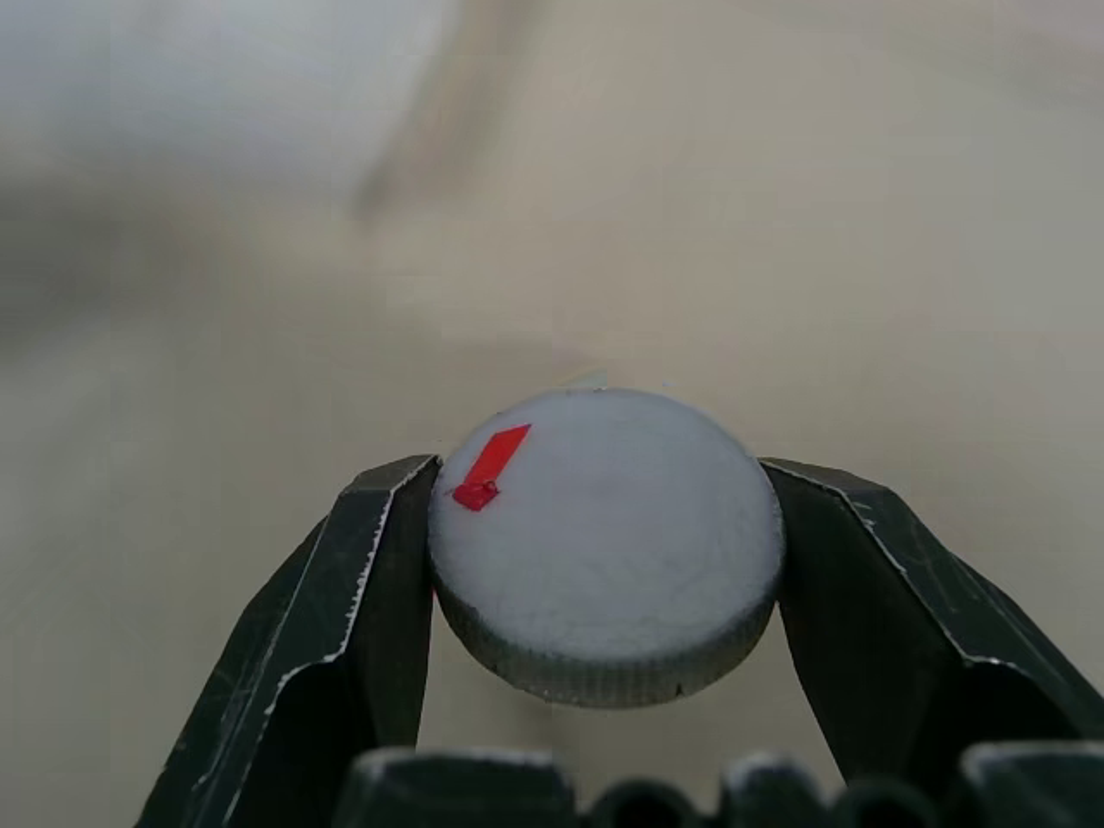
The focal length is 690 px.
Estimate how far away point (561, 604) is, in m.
0.076
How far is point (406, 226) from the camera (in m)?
0.174
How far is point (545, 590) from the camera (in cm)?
7.8
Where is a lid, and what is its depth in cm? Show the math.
Position in the image: (604, 545)
Endpoints: (430, 548), (785, 548)
Size in pixels = 785 - 430 = 355 px
Actual size ~ 4.4 cm
Depth = focal length * actual size / size in pixels = 690 * 4.4 / 355 = 8.6 cm
